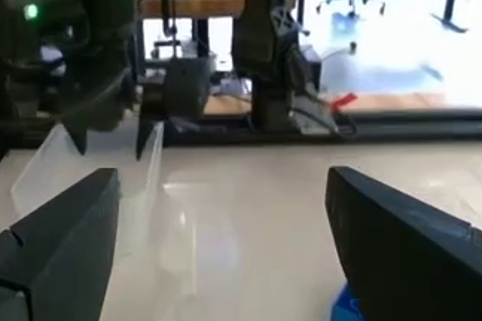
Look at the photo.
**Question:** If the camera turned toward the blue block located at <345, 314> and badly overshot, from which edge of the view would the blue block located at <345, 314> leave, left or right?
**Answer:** Left.

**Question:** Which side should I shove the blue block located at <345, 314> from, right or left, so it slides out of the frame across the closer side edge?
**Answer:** Left.

